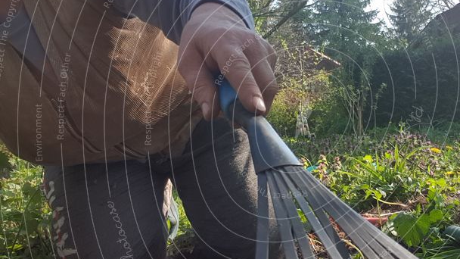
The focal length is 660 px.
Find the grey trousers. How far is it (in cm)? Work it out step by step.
Location: (135, 214)
Opposite edges: (54, 241), (256, 187)
Span in the image = sqrt((256 - 54)^2 + (241 - 187)^2) = 209 px
Physical span: about 38.0 cm
Distance from the camera = focal length * physical span / span in the image = 660 * 38.0 / 209 = 120.0 cm
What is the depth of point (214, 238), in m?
1.230
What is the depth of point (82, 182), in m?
1.181
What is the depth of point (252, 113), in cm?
76.1
